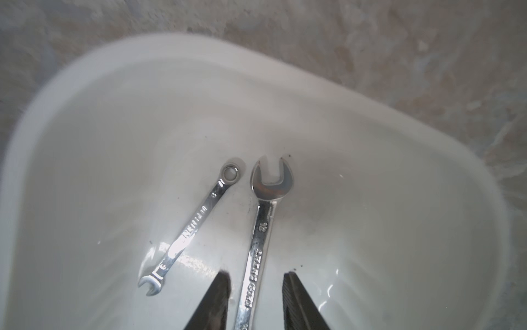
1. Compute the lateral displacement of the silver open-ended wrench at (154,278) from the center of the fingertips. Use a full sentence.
Relative to the jaws, the side-to-side position of the silver open-ended wrench at (154,278) is 2.7 inches to the left.
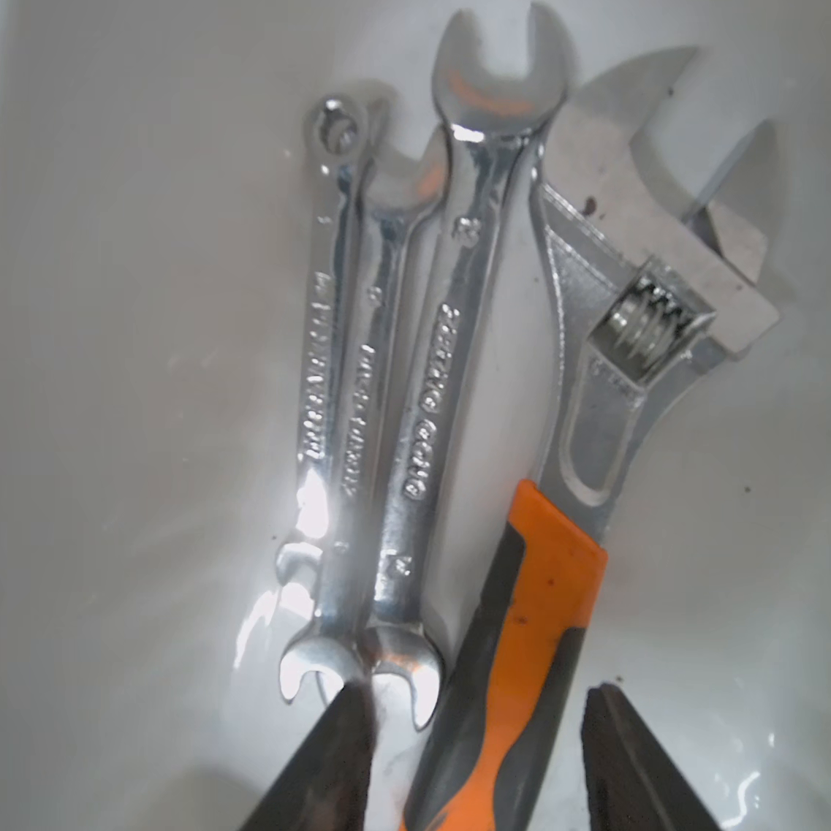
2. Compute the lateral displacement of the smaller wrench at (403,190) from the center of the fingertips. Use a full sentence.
Relative to the jaws, the side-to-side position of the smaller wrench at (403,190) is 0.7 inches to the left.
